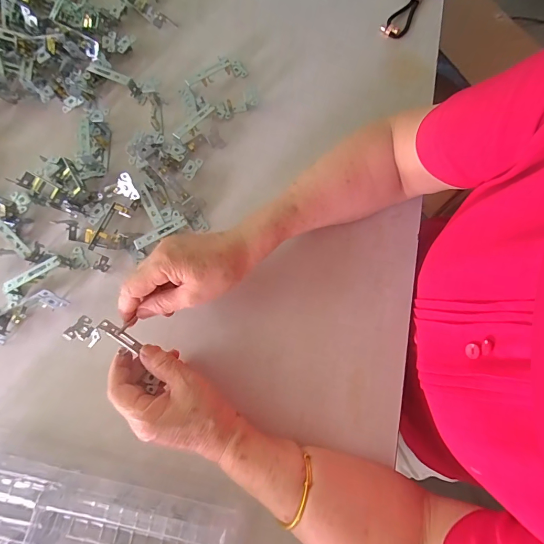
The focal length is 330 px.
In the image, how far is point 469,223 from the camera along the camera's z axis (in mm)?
253

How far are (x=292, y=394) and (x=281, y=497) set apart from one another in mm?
98

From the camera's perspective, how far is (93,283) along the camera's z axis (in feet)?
1.486

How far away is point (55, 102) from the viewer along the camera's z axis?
0.505 metres

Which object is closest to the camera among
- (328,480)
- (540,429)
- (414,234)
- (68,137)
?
(540,429)

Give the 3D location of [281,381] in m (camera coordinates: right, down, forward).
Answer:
(0.015, 0.126, 0.391)

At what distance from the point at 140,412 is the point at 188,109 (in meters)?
0.386

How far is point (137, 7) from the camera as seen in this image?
0.538 meters

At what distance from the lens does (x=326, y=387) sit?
38.5 centimetres

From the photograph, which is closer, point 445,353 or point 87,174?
point 445,353

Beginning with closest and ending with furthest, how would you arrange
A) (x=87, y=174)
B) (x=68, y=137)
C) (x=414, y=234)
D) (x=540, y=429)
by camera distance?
(x=540, y=429), (x=414, y=234), (x=87, y=174), (x=68, y=137)

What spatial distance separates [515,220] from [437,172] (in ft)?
0.386

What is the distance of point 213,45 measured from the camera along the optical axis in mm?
506

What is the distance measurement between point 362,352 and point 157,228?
0.967 feet

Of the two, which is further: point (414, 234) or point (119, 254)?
point (119, 254)

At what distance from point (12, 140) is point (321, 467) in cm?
59.4

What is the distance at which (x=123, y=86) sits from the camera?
493 millimetres

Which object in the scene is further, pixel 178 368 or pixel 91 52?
pixel 91 52

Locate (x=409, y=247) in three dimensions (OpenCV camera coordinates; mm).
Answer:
(179, -32, 407)

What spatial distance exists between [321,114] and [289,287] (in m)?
0.256

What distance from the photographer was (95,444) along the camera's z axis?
407 mm

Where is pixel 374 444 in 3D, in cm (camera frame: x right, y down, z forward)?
(11.4, 18.7, 35.9)

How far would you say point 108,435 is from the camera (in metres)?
0.413
